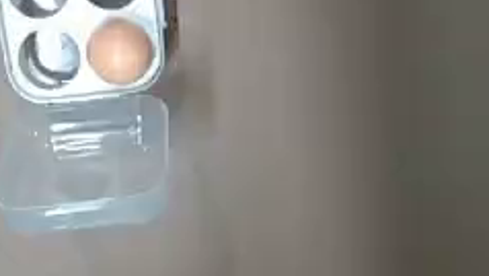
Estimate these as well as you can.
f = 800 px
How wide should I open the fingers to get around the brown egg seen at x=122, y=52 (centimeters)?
4.0 cm
